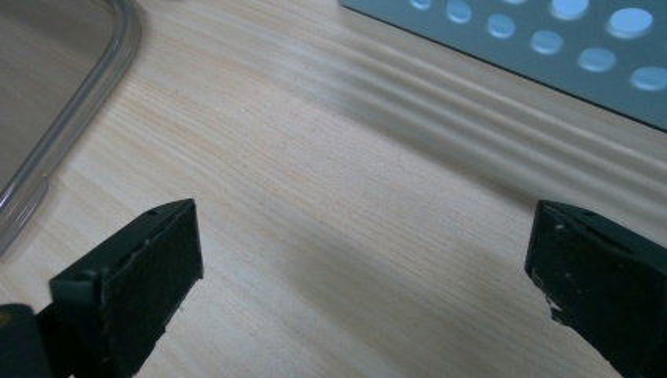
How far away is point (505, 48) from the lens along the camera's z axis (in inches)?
4.71

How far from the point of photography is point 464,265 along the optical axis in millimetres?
117

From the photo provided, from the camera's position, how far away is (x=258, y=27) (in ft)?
0.530

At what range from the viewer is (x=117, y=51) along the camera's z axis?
6.81 inches

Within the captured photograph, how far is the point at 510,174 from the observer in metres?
0.122

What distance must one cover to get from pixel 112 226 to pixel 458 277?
14.2 centimetres

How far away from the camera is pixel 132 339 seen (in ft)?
0.207

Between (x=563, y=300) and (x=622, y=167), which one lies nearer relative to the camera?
(x=563, y=300)

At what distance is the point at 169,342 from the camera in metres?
0.128

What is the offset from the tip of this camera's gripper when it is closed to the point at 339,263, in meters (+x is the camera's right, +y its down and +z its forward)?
(-0.007, 0.021, 0.012)

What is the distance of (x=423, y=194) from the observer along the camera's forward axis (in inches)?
4.95

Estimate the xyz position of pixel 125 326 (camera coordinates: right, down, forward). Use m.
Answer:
(-0.037, 0.025, 0.060)

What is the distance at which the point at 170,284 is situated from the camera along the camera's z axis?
76mm

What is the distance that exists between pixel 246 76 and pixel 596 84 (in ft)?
0.441

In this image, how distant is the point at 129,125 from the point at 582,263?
0.179m

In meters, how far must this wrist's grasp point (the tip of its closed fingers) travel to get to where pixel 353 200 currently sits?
0.018

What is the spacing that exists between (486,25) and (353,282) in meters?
0.100

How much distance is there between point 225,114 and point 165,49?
0.053 metres

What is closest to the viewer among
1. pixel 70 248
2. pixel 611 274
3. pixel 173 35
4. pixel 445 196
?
pixel 611 274

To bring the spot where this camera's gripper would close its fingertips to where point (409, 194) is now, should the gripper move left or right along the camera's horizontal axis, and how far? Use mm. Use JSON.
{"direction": "right", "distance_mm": 20}

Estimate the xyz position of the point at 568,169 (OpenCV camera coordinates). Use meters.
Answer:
(0.082, -0.007, 0.118)

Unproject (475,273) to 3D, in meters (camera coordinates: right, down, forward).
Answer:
(0.048, 0.029, 0.115)

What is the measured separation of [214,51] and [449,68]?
0.108m

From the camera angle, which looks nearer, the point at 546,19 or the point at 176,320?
the point at 546,19

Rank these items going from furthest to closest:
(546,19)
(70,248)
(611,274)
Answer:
(70,248) > (546,19) > (611,274)

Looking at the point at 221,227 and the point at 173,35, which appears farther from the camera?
the point at 173,35

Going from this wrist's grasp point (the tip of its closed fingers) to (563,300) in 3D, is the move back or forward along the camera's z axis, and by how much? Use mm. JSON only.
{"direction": "back", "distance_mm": 36}
